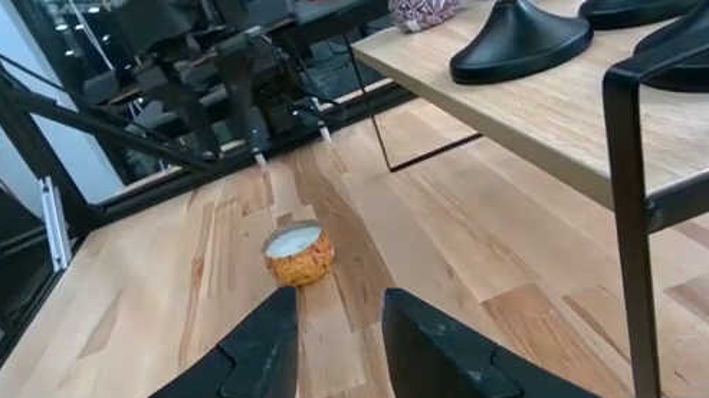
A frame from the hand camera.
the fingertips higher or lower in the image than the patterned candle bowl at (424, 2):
Lower.
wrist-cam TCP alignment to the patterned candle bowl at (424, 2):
Right by 9.1 cm, then up by 9.6 cm.
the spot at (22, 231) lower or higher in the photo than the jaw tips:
Higher.
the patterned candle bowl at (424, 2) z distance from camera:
39.5 cm.
